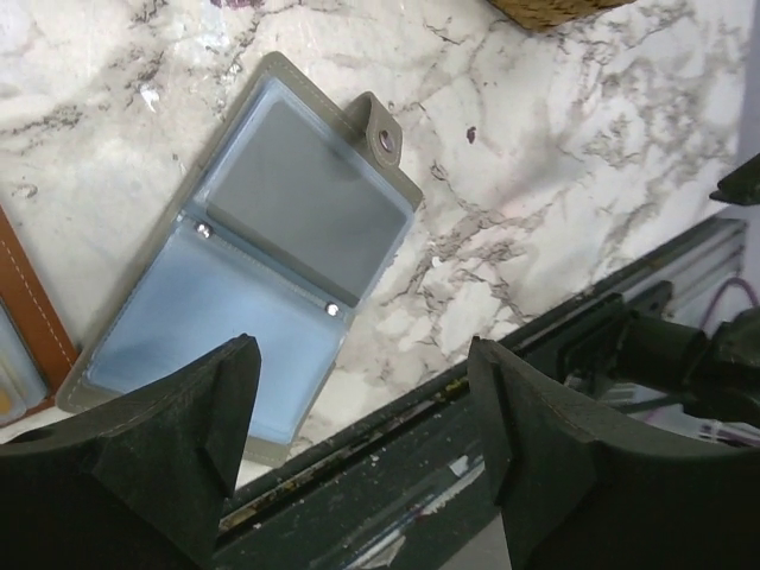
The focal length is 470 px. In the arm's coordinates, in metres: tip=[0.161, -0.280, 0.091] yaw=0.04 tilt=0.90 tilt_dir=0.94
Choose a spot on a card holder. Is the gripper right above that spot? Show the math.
Card holder: pixel (280, 232)
Spot straight below the gripper: (269, 308)
Offset right in the image ≈ 0.005 m
Offset up in the image ≈ 0.034 m
Image right, in the arm's axes = (cos(yaw), sin(yaw)) = (cos(0.04), sin(0.04)) = (0.999, 0.040)
Image up, in the arm's axes = (-sin(yaw), cos(yaw)) = (-0.040, 0.999)
Move = offset right × image right + offset up × image up = 0.005 × (0.999, 0.040) + 0.034 × (-0.040, 0.999) = (0.004, 0.034) m
New position = tip + move = (0.161, -0.280) + (0.004, 0.034) = (0.165, -0.246) m
Distance to move = √(0.004² + 0.034²) = 0.034 m
Lined up (within 0.02 m)? 0.034 ≥ 0.02, so no
